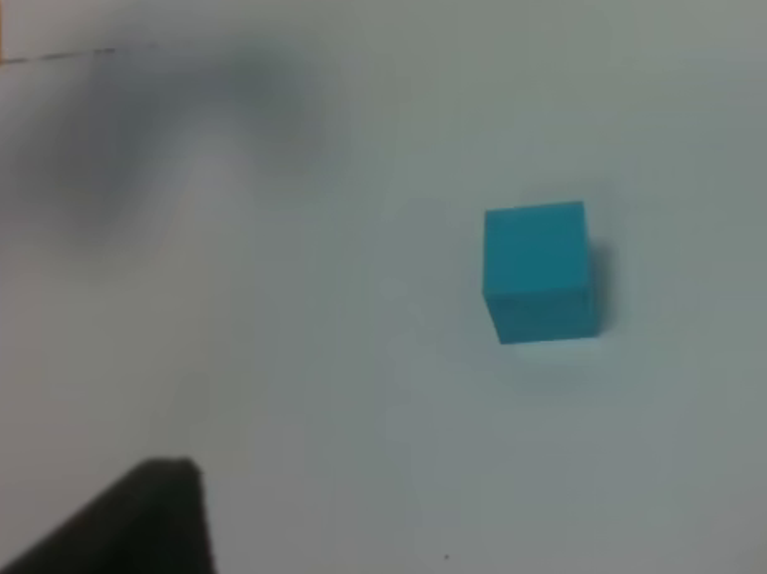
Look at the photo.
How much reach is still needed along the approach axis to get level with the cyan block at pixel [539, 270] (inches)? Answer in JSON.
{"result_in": 9.9}
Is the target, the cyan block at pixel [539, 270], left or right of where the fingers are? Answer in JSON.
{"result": "right"}
